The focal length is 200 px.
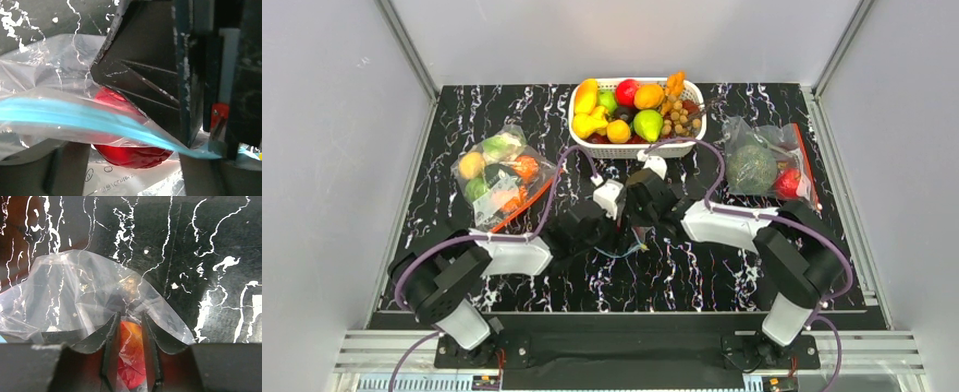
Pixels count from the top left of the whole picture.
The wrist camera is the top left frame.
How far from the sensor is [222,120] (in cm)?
7.5

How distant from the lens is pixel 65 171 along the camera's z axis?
67 millimetres

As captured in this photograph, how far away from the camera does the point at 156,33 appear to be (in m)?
0.078

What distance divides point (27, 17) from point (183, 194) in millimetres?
178

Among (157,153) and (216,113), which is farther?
(157,153)

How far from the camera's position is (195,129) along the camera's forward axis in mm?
81

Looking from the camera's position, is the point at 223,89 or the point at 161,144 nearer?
the point at 223,89

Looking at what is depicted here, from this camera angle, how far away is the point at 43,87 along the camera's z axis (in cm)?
16.5

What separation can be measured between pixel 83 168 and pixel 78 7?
5.85 inches

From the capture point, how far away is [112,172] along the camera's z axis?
0.566 ft

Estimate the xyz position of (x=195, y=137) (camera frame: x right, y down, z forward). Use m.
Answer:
(0.028, 0.017, 0.085)

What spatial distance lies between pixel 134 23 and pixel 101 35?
0.111 metres

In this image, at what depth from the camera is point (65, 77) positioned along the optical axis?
0.568 ft

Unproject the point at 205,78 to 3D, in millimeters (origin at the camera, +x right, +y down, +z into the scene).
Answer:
(26, -7, 70)

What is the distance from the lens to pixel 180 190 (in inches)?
3.36

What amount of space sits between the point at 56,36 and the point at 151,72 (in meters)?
0.119
